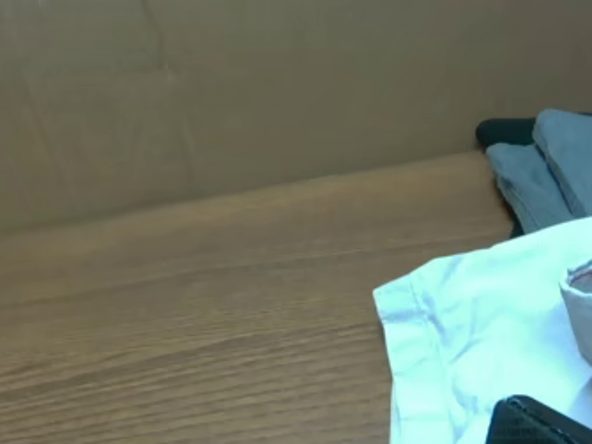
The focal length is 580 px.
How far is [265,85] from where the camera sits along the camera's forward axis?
1.976ft

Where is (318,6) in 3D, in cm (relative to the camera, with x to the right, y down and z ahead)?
(2.1, -21.3, 57.1)

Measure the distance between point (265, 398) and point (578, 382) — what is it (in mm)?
167

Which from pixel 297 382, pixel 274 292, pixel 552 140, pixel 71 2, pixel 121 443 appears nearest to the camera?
pixel 121 443

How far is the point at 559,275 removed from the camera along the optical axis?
0.357 meters

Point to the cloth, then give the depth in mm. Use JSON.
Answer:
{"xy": [476, 363], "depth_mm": 331}

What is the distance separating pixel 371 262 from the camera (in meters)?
0.470

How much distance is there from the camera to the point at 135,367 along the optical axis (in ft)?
1.304

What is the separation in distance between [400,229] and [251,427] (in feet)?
0.784

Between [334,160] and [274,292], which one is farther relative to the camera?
[334,160]

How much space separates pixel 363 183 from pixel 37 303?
33.9cm

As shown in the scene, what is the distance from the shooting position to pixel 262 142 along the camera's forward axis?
630 millimetres

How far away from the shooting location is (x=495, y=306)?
35.4 centimetres

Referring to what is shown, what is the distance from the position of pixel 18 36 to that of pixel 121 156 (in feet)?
0.533

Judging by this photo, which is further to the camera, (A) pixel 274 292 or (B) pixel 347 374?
(A) pixel 274 292

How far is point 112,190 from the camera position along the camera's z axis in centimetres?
64.0

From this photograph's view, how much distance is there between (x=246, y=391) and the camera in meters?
0.361

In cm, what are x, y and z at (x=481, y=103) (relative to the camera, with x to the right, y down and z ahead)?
(19.2, -12.5, 63.0)
